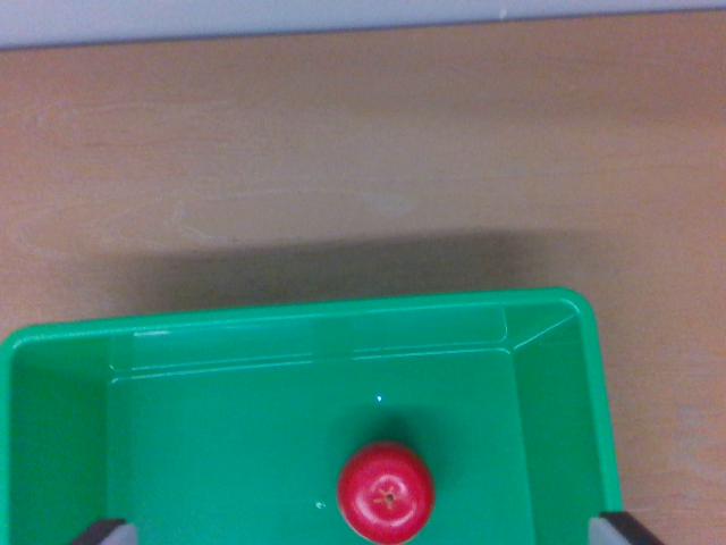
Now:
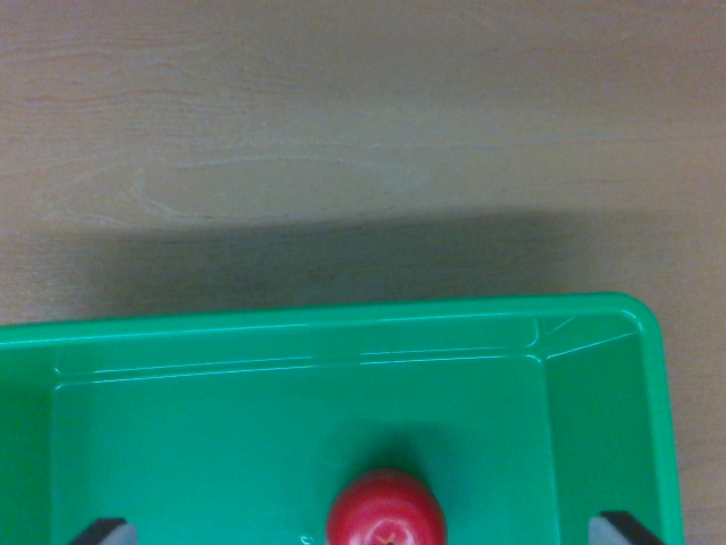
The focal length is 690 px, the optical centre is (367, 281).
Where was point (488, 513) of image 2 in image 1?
[469, 480]
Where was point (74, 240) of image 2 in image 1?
[125, 260]
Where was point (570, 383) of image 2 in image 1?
[532, 367]
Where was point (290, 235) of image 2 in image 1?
[303, 253]
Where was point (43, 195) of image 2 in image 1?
[99, 224]
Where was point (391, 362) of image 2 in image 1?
[388, 356]
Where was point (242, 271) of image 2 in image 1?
[263, 284]
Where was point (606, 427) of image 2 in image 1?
[559, 399]
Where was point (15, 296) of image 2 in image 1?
[76, 307]
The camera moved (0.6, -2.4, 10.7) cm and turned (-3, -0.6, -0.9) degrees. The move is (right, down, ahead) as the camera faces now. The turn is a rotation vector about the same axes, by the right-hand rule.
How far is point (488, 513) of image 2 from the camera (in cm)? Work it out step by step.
In image 1: (469, 480)
Lens distortion: small
Corrected for the turn = (469, 480) rotated by (3, 0.6, 0.9) degrees = (472, 443)
Parallax in y = 443 - 513 = -70 px
Pixels from centre = 443 - 281 = 162 px
Depth = (focal length × move down - pixels from centre × move ahead) / parallax = (690 × (-2.4) - 162 × 10.7) / (-70) = (-1656 - 1733.4) / (-70) = -3389.4 / (-70) = 48.4 cm
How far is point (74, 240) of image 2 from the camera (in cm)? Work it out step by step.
In image 1: (125, 260)
Lens distortion: small
Corrected for the turn = (125, 260) rotated by (3, 0.6, 0.9) degrees = (133, 220)
Parallax in x = 133 - 74 = 59 px
Pixels from centre = 133 - 367 = -234 px
Depth = (focal length × move right - pixels from centre × move ahead) / parallax = (690 × 0.6 - (-234) × 10.7) / 59 = (414 - (-2503.8)) / 59 = 2917.8 / 59 = 49.5 cm
